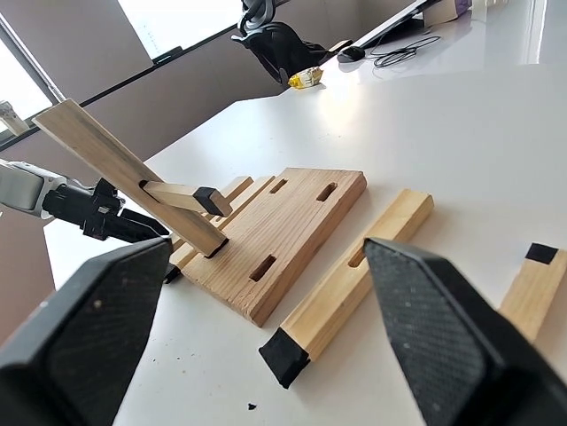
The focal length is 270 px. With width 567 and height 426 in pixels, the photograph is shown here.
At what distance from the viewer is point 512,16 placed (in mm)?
594

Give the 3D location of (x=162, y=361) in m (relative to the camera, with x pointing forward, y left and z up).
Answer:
(0.272, 0.115, -0.134)

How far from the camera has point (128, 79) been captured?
1179 millimetres

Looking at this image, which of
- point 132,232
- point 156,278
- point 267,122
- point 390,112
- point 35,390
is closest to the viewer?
point 35,390

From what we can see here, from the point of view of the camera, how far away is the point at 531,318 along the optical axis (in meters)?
0.173

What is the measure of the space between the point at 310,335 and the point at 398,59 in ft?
2.454

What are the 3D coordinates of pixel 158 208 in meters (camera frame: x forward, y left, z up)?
(0.278, 0.122, 0.021)

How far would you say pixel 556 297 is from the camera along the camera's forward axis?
18.6 cm

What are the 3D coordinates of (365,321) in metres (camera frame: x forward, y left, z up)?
(0.223, -0.074, -0.077)

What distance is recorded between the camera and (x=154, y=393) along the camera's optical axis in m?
0.250

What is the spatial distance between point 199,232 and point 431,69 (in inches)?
22.97

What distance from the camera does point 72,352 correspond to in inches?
2.18

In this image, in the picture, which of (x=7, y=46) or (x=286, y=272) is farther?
(x=7, y=46)

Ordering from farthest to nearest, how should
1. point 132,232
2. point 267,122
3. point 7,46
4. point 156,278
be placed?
point 7,46
point 267,122
point 132,232
point 156,278

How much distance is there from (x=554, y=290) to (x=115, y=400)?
0.829 feet

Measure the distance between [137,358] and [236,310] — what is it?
0.201m

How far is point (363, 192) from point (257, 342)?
22.3 cm

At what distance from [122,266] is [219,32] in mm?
1647

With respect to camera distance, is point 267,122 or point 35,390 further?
point 267,122

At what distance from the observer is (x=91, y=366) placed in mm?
60

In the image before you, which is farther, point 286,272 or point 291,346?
point 286,272

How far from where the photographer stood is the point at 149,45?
1.260m

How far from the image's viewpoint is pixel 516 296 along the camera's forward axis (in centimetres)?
18.5
